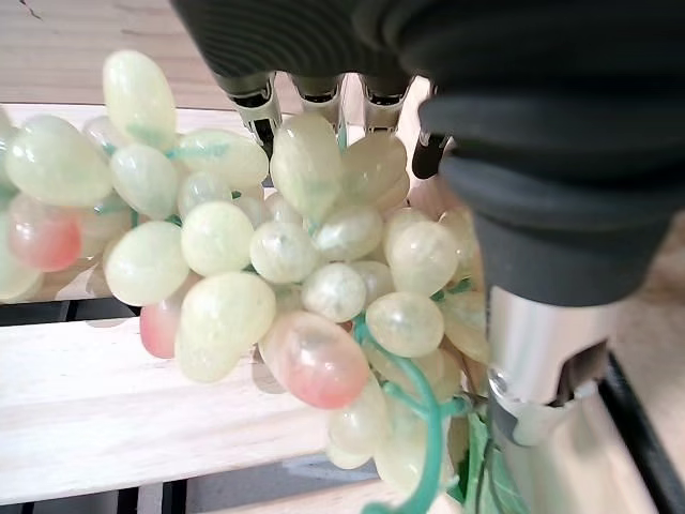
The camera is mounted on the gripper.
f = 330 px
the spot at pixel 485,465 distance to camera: 105 millimetres
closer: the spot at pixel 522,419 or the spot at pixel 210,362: the spot at pixel 522,419
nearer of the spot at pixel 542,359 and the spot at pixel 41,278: the spot at pixel 542,359
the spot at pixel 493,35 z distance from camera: 42 millimetres
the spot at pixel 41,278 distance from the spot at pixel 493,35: 162 millimetres
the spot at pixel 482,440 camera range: 107 millimetres
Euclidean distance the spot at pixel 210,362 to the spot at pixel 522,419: 87 millimetres
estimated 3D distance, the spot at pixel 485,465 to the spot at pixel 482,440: 7 millimetres
